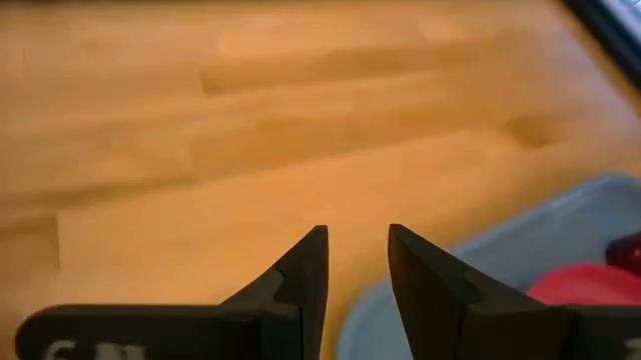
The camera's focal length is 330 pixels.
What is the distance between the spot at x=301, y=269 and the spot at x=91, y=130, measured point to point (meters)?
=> 0.283 m.
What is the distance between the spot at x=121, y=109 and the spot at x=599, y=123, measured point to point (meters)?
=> 0.593 m.
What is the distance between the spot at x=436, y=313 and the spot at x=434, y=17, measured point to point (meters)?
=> 0.474 m.
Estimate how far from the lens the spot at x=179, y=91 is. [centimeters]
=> 30.5 cm.
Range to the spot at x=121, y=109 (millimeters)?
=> 285 mm.
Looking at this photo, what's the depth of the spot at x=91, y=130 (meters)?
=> 0.272 m.
